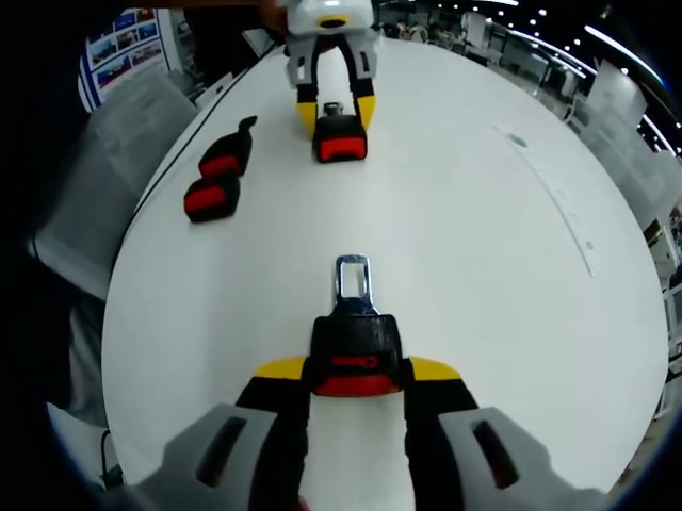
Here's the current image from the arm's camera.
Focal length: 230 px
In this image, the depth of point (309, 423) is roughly 0.112 metres.
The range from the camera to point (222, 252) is 0.166 metres.
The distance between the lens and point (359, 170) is 0.206 metres.
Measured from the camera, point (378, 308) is 0.146 metres away.
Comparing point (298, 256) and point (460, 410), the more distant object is point (298, 256).
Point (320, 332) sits 0.118 metres from the camera.
